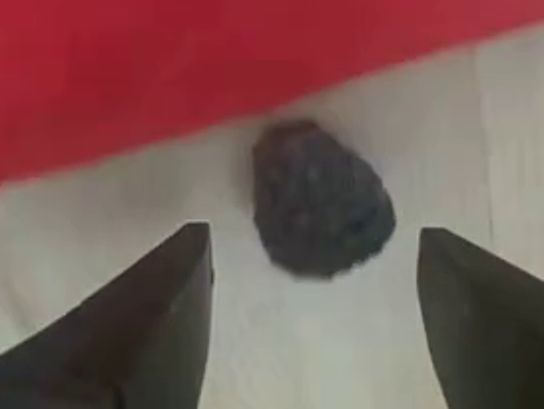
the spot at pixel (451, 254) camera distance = 9.5 cm
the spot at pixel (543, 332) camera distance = 7.2 cm
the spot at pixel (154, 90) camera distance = 10.6 cm
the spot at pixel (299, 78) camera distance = 11.2 cm
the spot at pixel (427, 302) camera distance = 10.3 cm
